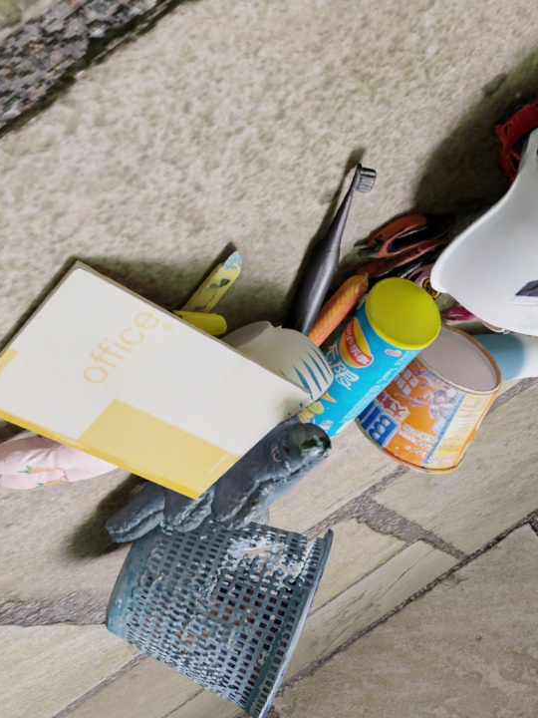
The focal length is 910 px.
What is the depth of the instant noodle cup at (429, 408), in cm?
101.2
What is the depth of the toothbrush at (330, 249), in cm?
75.5
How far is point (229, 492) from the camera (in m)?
0.81
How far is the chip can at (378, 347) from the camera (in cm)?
88.1
